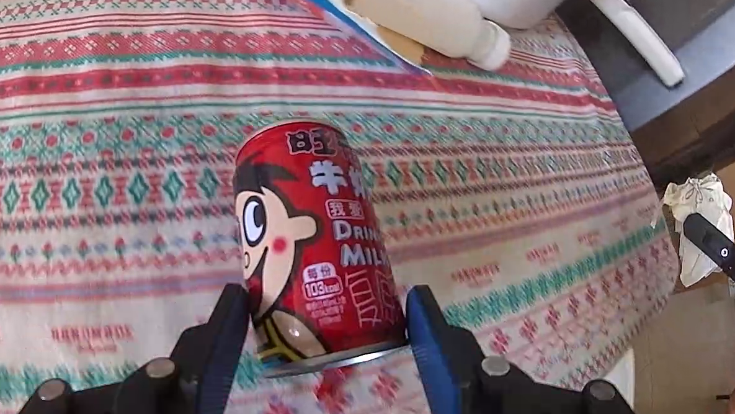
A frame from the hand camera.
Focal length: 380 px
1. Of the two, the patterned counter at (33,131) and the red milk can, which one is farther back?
That would be the patterned counter.
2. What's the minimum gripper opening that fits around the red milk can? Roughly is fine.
Maybe 4 centimetres.
